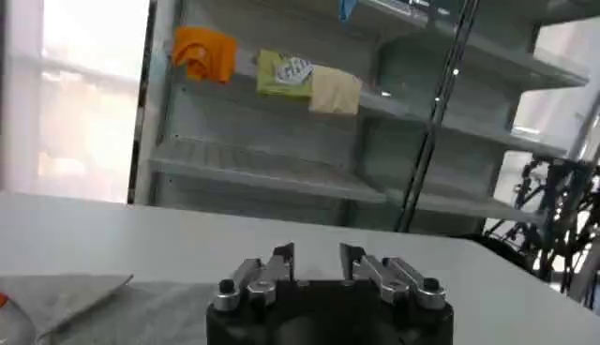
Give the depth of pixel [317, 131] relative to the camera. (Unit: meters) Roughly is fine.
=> 1.5 meters.
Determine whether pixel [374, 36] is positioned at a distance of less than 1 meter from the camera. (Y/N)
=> N.
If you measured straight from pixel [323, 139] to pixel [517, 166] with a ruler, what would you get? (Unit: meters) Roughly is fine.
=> 1.2 meters.
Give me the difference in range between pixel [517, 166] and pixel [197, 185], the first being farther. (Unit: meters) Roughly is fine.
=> 0.4 meters.
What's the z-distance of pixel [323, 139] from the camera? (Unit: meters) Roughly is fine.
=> 1.5 meters.
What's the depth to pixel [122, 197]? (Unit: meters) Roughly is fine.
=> 1.5 meters.
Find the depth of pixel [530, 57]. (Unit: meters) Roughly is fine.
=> 1.4 meters.
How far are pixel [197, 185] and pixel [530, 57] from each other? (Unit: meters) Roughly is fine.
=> 1.6 meters.
